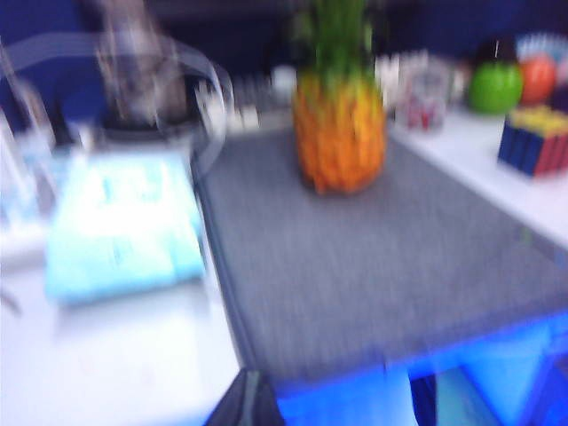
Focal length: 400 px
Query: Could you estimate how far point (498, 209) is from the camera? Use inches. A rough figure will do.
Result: 15 in
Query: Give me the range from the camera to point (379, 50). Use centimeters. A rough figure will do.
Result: 78 cm
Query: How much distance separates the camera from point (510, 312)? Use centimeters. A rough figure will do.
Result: 26 cm
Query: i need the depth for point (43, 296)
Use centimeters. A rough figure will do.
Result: 33 cm
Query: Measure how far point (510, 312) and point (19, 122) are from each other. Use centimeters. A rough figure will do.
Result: 72 cm
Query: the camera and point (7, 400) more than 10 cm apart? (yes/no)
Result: yes
